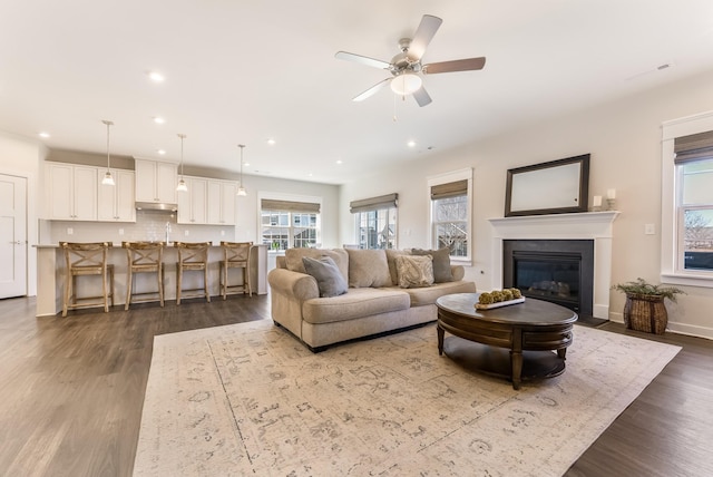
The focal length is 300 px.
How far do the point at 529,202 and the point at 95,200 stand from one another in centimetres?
760

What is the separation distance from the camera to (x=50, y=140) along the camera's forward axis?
5109 mm

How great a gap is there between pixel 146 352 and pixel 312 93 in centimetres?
309

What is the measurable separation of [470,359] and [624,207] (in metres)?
2.92

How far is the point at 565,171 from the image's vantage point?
4.09m

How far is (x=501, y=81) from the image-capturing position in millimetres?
3197

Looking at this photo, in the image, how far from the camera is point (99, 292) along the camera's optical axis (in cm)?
448

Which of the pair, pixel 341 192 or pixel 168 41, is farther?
pixel 341 192

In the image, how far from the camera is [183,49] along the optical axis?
8.63 ft

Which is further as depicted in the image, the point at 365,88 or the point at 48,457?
the point at 365,88

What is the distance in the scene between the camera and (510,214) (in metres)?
4.62

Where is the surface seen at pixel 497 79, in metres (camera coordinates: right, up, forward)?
(1.46, 1.65, 3.15)

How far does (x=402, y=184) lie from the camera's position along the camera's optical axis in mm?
6723

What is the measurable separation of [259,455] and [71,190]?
21.6ft

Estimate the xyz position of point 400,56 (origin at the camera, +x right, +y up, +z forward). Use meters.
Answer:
(0.35, 1.44, 2.41)

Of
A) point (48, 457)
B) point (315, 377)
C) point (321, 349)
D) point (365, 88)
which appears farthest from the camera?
point (365, 88)

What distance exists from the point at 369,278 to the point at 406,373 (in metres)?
1.48

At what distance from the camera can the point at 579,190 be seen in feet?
12.9

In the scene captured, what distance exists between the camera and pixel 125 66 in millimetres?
2863

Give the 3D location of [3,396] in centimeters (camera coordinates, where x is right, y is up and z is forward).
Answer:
(-226, -101, 194)

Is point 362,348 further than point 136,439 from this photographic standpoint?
Yes

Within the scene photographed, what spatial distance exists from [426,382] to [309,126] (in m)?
3.72

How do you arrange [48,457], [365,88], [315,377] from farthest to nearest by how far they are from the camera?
[365,88], [315,377], [48,457]
